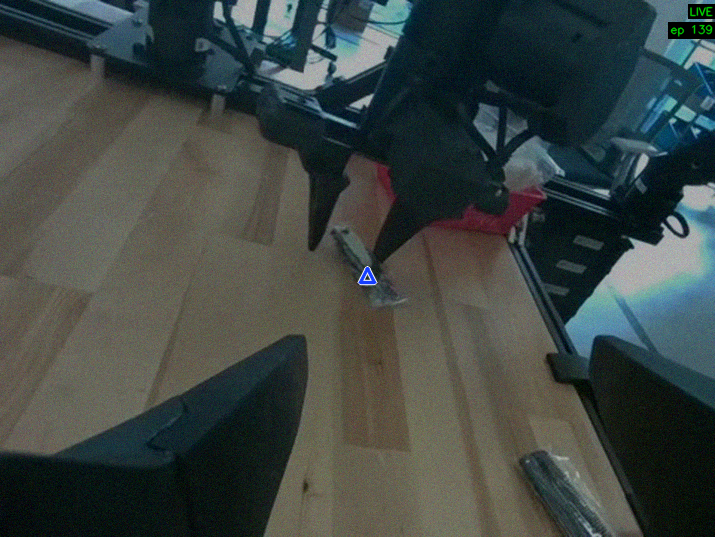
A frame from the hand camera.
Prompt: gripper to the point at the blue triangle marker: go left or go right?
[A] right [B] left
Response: B

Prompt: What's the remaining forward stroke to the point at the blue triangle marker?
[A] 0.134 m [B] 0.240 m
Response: B

